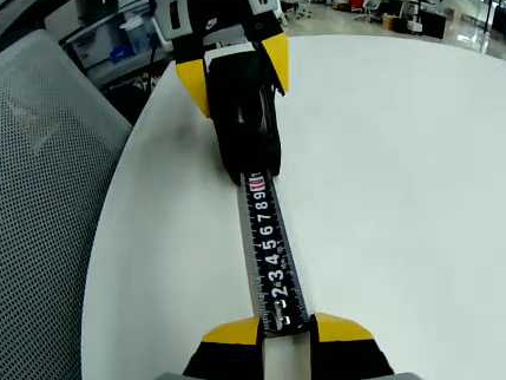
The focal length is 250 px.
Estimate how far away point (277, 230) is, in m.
0.15
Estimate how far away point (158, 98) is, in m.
0.32
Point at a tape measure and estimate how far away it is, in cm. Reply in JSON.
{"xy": [274, 276], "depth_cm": 12.8}
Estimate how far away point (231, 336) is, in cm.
8.4
